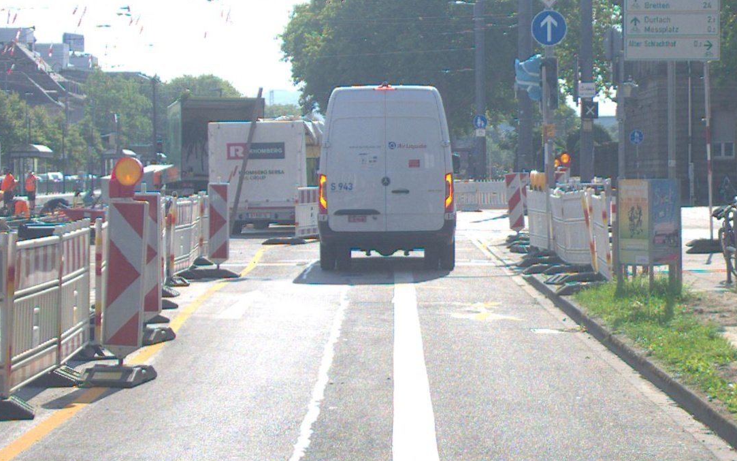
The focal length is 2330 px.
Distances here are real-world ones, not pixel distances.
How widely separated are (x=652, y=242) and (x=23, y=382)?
11.3 metres

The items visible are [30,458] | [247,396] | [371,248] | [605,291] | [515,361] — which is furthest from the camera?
[371,248]

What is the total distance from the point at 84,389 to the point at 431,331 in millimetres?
5483

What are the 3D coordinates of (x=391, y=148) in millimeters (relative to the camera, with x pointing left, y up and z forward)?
(-328, 1153, 32727)

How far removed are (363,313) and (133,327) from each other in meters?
7.16

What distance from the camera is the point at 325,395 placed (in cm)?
1566

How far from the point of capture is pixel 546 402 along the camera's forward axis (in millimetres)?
15206

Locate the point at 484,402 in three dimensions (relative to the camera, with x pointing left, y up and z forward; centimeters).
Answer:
(-76, -111, 1520)

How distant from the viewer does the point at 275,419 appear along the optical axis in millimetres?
14016

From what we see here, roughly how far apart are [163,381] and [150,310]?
0.51 metres

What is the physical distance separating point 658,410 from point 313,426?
2.38m

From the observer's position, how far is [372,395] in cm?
1571

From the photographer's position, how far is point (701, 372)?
1610 cm

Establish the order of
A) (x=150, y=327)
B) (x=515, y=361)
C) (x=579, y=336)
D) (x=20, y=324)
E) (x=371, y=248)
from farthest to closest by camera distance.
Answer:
(x=371, y=248), (x=579, y=336), (x=515, y=361), (x=150, y=327), (x=20, y=324)

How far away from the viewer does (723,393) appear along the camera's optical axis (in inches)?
578

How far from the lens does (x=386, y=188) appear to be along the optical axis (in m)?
32.7

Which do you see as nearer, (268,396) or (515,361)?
(268,396)

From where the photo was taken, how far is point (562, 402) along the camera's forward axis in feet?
49.9

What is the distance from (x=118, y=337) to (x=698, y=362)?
4771 mm

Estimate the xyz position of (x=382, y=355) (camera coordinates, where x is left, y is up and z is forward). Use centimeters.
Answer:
(-11, -99, 1861)

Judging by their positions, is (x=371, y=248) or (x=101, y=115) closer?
(x=101, y=115)

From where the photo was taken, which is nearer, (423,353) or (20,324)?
(20,324)

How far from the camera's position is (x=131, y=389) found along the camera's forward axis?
16266 mm
